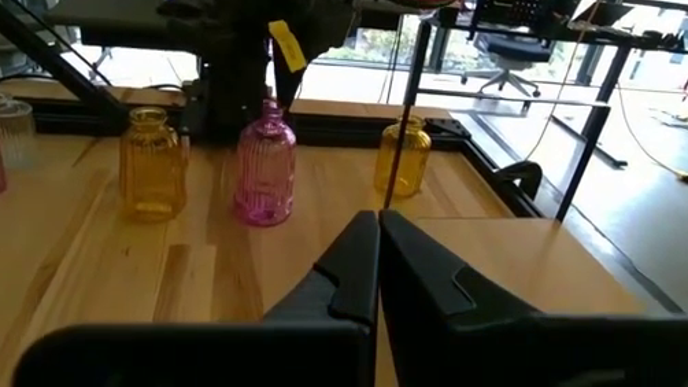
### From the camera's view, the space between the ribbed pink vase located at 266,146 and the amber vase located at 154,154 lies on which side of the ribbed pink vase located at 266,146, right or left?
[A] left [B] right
A

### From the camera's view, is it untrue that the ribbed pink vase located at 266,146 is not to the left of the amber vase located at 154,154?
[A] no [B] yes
A

